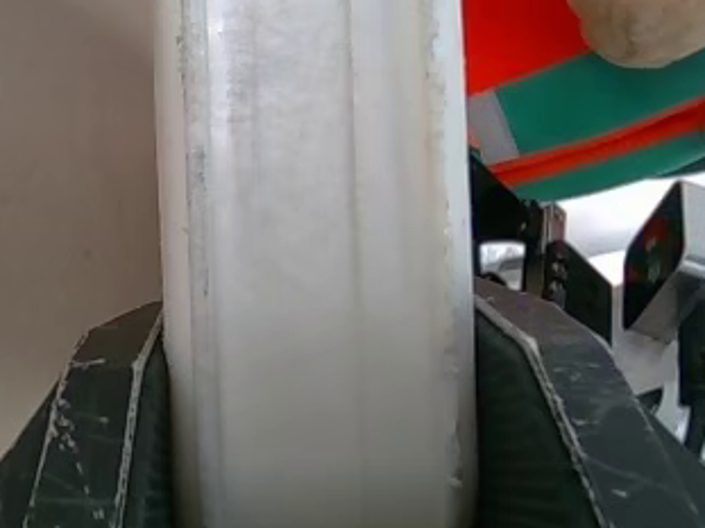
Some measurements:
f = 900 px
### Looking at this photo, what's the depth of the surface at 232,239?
7.8 centimetres.

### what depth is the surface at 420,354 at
8.0 centimetres.

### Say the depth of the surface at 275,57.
8.1 centimetres.

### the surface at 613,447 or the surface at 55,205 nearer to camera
The surface at 613,447.

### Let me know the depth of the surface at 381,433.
7.9 centimetres.

